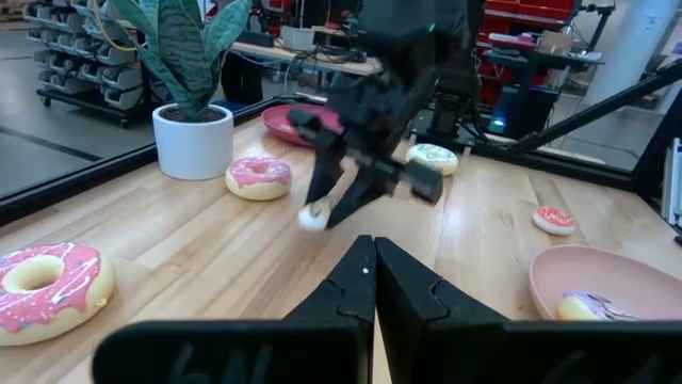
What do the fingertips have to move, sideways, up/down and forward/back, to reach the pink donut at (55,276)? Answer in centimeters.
left 21.8 cm; down 8.4 cm; forward 11.4 cm
